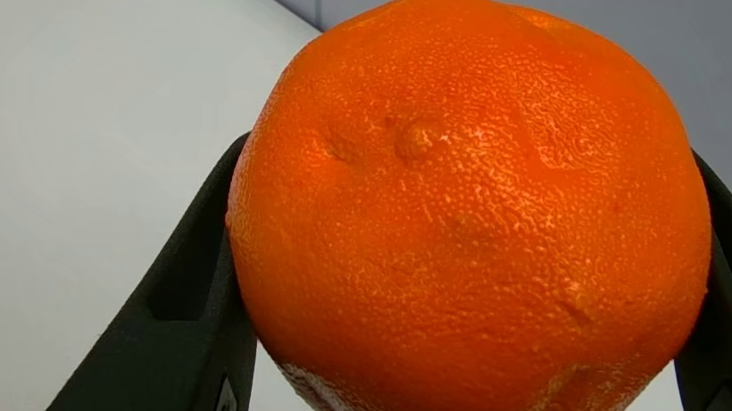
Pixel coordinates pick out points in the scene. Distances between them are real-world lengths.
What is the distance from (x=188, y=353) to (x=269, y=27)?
0.432 m

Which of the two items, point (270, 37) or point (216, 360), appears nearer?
point (216, 360)

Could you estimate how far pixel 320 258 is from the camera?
7.1 centimetres

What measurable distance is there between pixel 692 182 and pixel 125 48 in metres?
0.450

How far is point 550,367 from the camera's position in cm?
6.4

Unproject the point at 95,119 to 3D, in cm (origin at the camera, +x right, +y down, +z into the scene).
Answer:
(-18.5, -5.9, 40.4)

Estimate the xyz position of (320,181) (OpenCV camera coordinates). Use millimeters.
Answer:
(-6, -3, 74)

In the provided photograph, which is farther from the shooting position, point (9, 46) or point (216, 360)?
point (9, 46)

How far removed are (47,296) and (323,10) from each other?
0.274 meters

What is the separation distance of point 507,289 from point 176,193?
0.339 metres

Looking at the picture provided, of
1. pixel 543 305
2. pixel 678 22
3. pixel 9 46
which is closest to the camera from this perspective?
pixel 543 305

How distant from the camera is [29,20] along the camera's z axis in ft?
1.495

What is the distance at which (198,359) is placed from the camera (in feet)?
0.251

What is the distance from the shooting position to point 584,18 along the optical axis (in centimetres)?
28.8

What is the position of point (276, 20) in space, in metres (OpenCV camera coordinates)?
(-0.074, -0.154, 0.477)

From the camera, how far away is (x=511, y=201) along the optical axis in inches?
2.54

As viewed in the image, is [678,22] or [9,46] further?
[9,46]

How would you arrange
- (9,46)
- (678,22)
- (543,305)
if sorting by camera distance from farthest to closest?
(9,46)
(678,22)
(543,305)

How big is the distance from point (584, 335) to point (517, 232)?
14 millimetres

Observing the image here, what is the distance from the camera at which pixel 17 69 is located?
425 mm

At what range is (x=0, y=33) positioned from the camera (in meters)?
0.445

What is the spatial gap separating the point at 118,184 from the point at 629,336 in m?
0.361

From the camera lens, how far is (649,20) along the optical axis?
263 millimetres
